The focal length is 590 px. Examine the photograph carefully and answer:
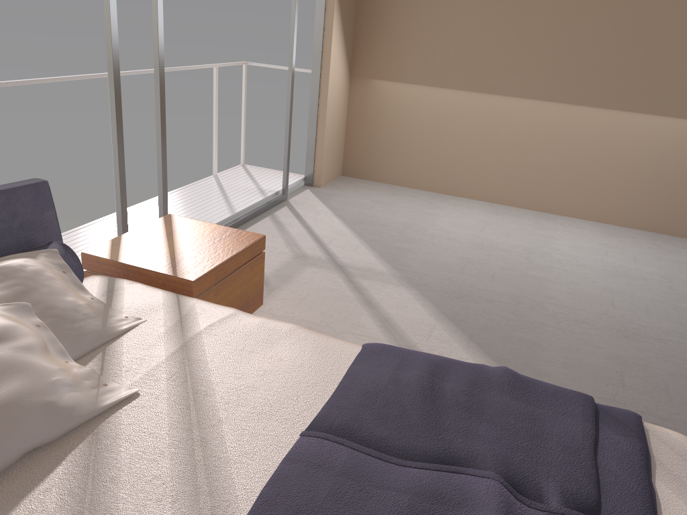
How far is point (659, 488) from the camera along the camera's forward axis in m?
1.51

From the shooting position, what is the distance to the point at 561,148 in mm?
5479

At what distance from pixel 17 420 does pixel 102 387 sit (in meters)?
0.28

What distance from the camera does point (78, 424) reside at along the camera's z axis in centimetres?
151

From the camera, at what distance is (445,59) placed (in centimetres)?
558

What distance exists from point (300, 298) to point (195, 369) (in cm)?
178

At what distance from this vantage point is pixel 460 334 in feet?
10.9

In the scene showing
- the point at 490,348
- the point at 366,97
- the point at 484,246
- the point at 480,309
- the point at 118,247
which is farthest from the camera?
the point at 366,97

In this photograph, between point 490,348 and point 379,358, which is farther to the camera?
point 490,348

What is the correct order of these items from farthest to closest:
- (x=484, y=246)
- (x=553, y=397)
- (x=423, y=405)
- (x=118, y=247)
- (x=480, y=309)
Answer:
1. (x=484, y=246)
2. (x=480, y=309)
3. (x=118, y=247)
4. (x=553, y=397)
5. (x=423, y=405)

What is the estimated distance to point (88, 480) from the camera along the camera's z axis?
4.48ft

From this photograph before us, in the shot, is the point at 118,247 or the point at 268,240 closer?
the point at 118,247

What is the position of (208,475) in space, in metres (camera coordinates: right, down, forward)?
(-0.32, 0.52, 1.41)

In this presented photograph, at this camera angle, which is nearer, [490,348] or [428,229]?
[490,348]

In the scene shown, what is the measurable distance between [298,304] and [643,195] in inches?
142

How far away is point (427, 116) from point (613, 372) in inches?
134

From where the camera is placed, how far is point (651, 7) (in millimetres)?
4883

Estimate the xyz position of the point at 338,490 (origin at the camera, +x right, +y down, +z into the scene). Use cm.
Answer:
(-1, 54, 138)

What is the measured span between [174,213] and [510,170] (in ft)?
10.3

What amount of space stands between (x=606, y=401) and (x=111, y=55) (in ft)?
9.70

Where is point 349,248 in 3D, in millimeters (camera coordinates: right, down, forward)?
(47, -67, 4401)

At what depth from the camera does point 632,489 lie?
1.46 m

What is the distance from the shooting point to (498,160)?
18.7 feet
